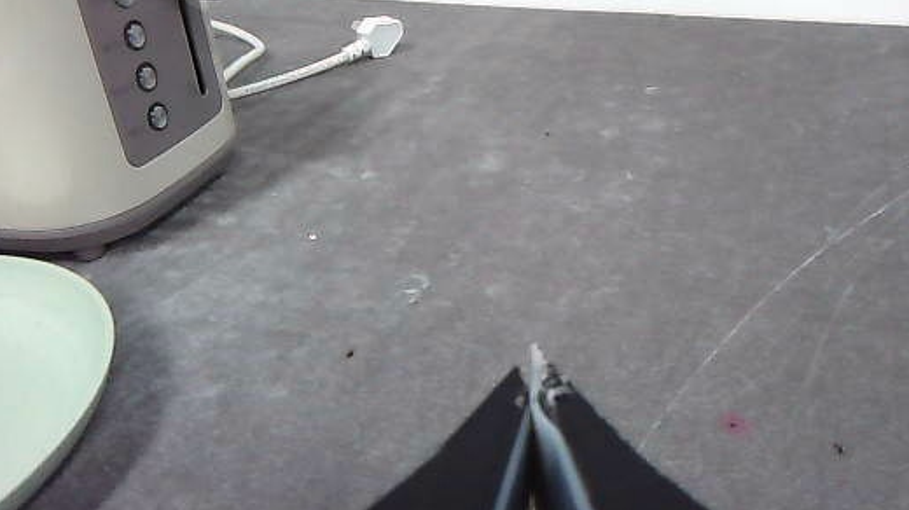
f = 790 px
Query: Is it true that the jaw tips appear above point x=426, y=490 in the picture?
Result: Yes.
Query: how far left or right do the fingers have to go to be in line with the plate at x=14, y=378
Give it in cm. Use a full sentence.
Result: The left/right displacement of the plate at x=14, y=378 relative to the tool tip is 20.2 cm to the left.
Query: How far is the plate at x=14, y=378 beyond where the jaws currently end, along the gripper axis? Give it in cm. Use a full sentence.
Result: Along the gripper's pointing direction, the plate at x=14, y=378 lies ahead of the fingertips by 15.2 cm.
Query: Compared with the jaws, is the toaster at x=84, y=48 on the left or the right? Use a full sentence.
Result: With respect to the fingers, the toaster at x=84, y=48 is located on the left.
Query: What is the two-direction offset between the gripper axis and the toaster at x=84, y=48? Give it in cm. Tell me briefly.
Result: Move 20.0 cm to the left and 2.2 cm up.
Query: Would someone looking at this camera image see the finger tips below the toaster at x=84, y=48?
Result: Yes.
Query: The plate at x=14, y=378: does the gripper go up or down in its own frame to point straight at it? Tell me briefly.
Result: Move down.
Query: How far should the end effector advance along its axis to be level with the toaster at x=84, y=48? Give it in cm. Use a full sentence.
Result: The approach-axis offset between the TCP and the toaster at x=84, y=48 is 24.4 cm.
